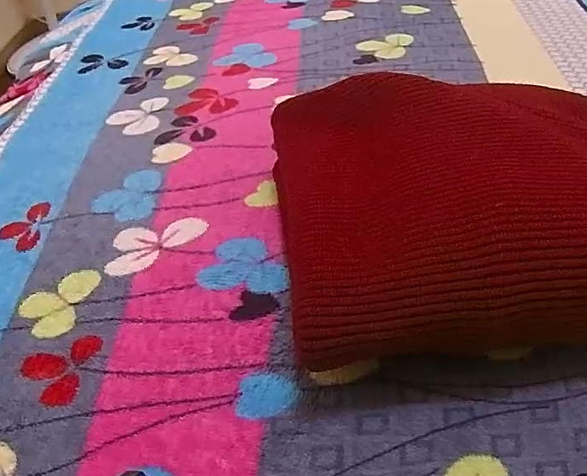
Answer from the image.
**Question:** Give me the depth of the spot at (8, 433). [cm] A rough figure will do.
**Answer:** About 37 cm.

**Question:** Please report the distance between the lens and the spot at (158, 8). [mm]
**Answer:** About 916 mm.

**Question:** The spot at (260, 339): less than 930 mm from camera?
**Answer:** Yep.

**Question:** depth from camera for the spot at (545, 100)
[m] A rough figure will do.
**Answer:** About 0.47 m.

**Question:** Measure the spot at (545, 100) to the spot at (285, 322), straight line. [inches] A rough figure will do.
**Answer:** About 11 in.

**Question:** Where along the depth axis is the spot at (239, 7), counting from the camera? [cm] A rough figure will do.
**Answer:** About 88 cm.

